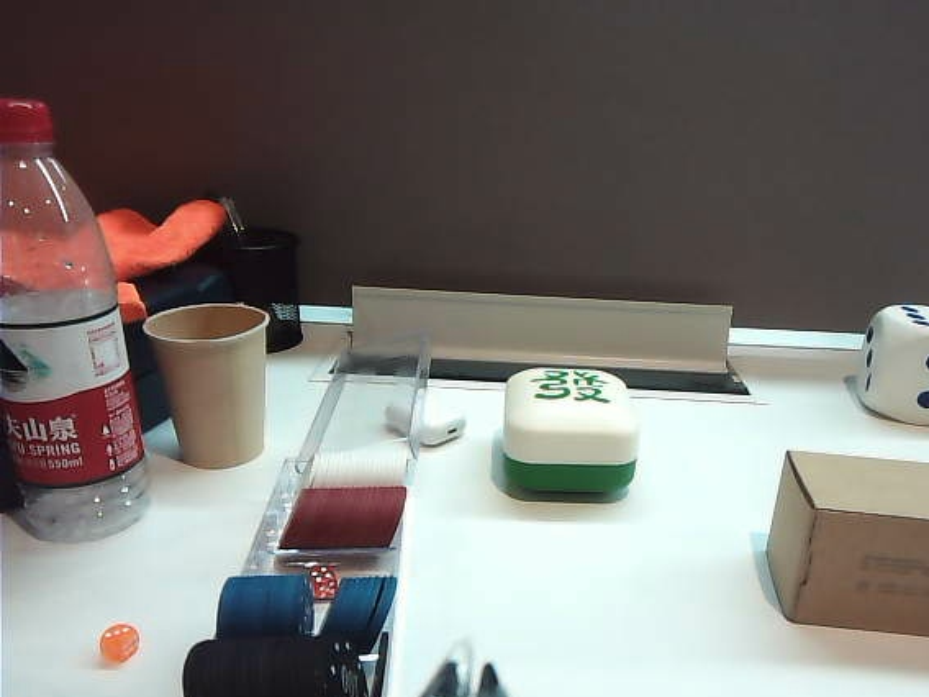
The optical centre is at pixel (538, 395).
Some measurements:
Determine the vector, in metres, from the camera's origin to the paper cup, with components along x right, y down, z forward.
(-0.198, -0.030, 0.450)

